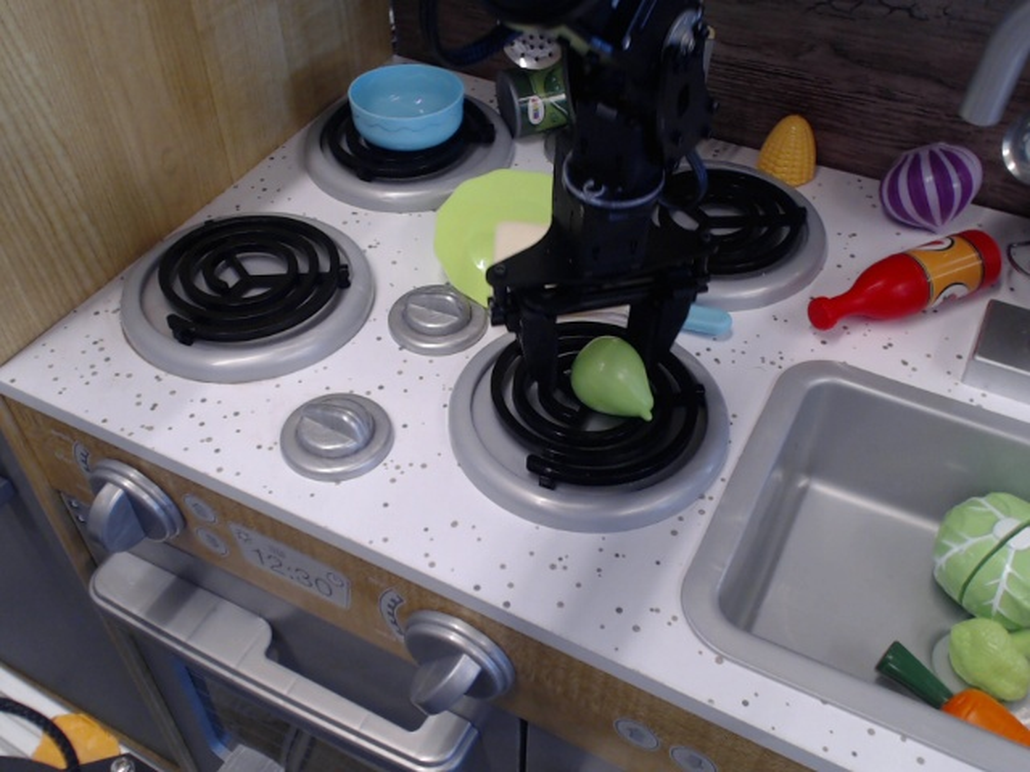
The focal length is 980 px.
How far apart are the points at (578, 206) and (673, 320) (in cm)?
7.9
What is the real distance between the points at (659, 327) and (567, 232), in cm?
6.5
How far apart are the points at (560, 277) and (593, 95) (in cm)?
8.0
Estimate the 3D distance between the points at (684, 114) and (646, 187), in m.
0.033
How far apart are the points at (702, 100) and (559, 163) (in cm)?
7.1
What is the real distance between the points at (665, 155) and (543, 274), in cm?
7.6
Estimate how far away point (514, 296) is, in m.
0.422
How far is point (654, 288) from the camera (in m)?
0.434
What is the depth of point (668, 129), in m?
0.349
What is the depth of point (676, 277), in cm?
42.9
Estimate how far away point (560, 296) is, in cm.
42.6
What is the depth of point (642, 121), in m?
0.347
